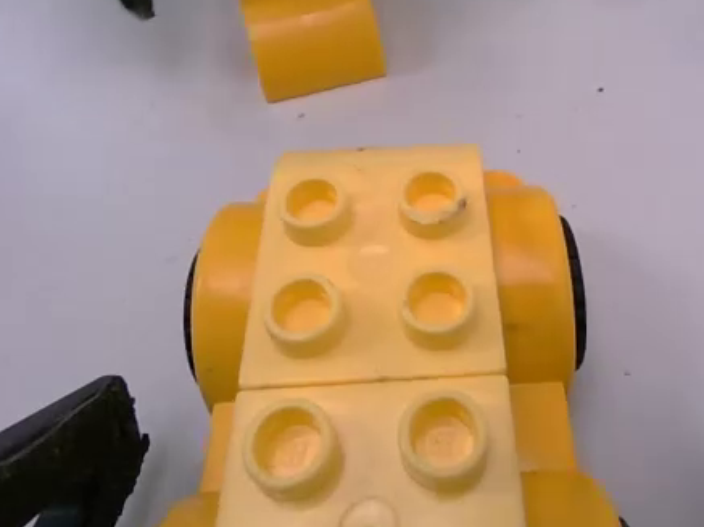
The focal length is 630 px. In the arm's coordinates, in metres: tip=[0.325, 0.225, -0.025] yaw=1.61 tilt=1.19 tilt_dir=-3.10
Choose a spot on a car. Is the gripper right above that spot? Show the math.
Car: pixel (372, 315)
Spot straight below the gripper: (444, 408)
Error right in the picture ≈ -0.009 m
Error up in the picture ≈ 0.003 m
Picture right, in the arm's axes = (cos(yaw), sin(yaw)) = (cos(1.61), sin(1.61)) = (-0.039, 0.999)
Picture up, in the arm's axes = (-sin(yaw), cos(yaw)) = (-0.999, -0.039)
Move = error right × picture right + error up × picture up = -0.009 × (-0.039, 0.999) + 0.003 × (-0.999, -0.039) = (-0.003, -0.009) m
Goal = tip + move = (0.325, 0.225) + (-0.003, -0.009) = (0.322, 0.216) m
Distance to move = √((-0.003)² + (-0.009)²) = 0.009 m
Lined up (within 0.02 m)? 0.009 < 0.02, so yes
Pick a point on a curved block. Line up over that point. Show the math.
Curved block: pixel (308, 24)
Spot straight below the gripper: (444, 408)
Error right in the picture ≈ -0.033 m
Error up in the picture ≈ 0.095 m
Picture right, in the arm's axes = (cos(yaw), sin(yaw)) = (cos(1.61), sin(1.61)) = (-0.039, 0.999)
Picture up, in the arm's axes = (-sin(yaw), cos(yaw)) = (-0.999, -0.039)
Move = error right × picture right + error up × picture up = -0.033 × (-0.039, 0.999) + 0.095 × (-0.999, -0.039) = (-0.094, -0.037) m
Goal = tip + move = (0.325, 0.225) + (-0.094, -0.037) = (0.231, 0.188) m
Distance to move = √((-0.094)² + (-0.037)²) = 0.101 m
Lined up already (within 0.02 m)? 0.101 ≥ 0.02, so no
